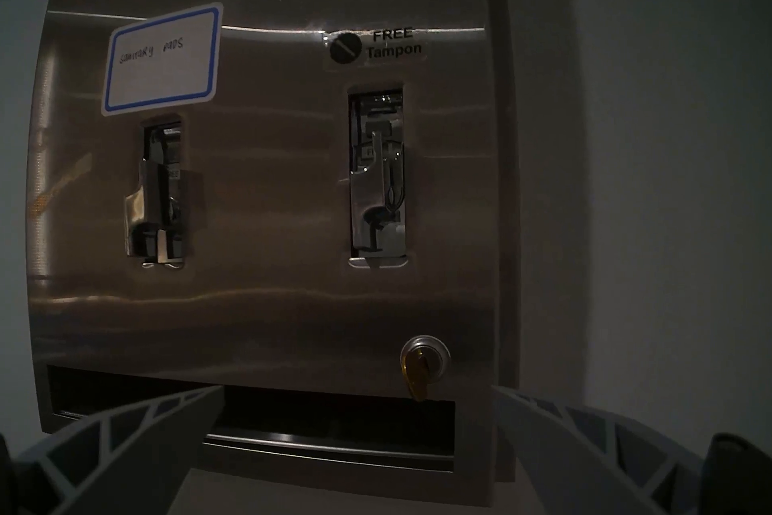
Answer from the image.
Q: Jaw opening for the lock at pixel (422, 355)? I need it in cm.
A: 2.2 cm
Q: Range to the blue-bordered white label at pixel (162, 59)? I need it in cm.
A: 20.7 cm
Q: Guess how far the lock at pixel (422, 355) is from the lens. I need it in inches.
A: 7.1 in
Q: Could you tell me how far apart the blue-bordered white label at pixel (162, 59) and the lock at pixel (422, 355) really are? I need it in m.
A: 0.219 m
